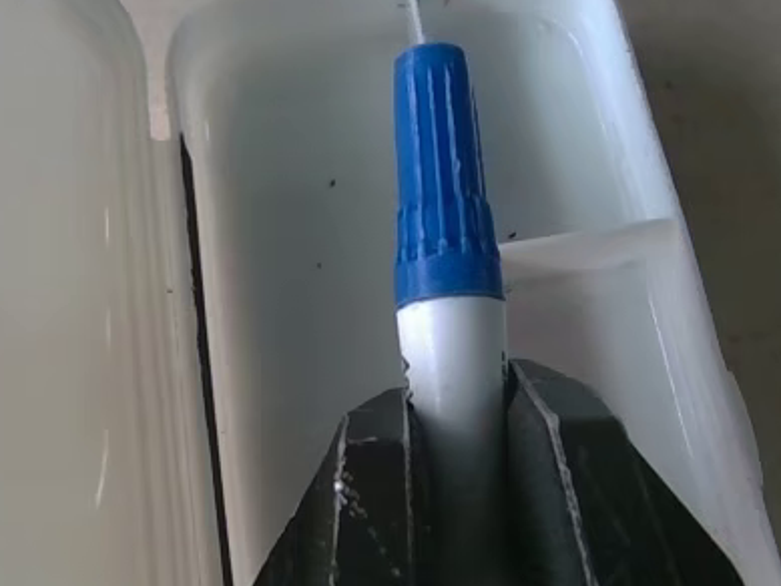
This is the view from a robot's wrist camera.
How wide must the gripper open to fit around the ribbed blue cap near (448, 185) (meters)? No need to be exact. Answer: I'd estimate 0.01 m.
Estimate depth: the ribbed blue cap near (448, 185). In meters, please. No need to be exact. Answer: It's roughly 0.10 m from the lens.
